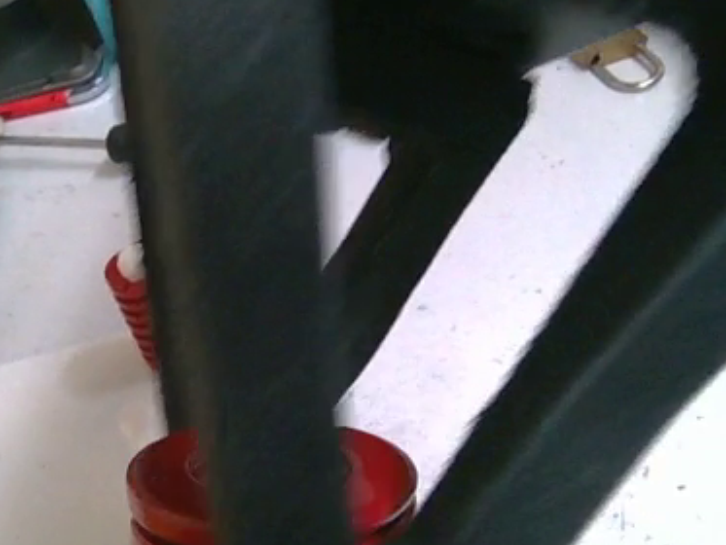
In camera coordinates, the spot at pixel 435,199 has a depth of 12.1 cm.
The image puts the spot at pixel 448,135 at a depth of 11.7 cm.
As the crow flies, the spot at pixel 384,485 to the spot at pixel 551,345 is 2.8 cm.
